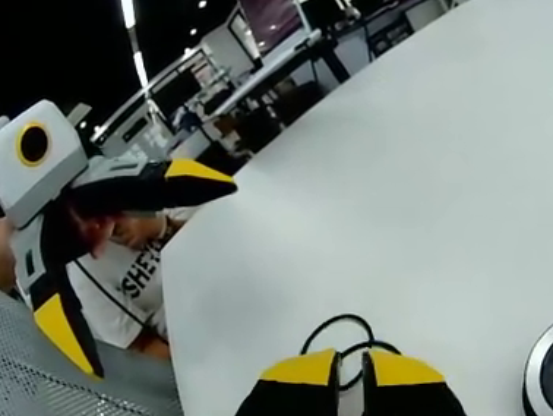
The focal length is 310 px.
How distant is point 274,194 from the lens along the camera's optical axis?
0.351 metres

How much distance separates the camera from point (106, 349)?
221 mm

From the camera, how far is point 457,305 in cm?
11.4

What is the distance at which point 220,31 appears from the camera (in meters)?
4.815

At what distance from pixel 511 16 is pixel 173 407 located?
0.702 m

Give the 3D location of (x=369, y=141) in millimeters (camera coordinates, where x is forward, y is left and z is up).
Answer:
(295, -92, 67)

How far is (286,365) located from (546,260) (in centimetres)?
11.5

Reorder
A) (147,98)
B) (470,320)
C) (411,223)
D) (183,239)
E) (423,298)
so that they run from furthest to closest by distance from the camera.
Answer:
(147,98), (183,239), (411,223), (423,298), (470,320)

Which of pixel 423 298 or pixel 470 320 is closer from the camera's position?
pixel 470 320

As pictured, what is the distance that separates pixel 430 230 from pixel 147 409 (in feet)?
0.790

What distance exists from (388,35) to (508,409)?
7.199ft

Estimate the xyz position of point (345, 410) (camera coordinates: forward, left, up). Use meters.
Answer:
(0.113, -0.025, -0.089)

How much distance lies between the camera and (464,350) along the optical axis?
9.7 cm

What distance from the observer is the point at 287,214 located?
28.8cm

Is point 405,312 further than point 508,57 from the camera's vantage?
No

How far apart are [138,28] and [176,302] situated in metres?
4.285

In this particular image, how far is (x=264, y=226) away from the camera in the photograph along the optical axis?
0.988 feet

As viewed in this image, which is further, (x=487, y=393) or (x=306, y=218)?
(x=306, y=218)

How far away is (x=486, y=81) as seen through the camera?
23.8cm

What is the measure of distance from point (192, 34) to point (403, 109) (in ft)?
17.545

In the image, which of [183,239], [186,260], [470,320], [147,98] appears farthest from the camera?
[147,98]

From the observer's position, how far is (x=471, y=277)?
0.118m

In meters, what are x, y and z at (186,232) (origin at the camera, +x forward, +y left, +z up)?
(0.474, 0.143, -0.038)
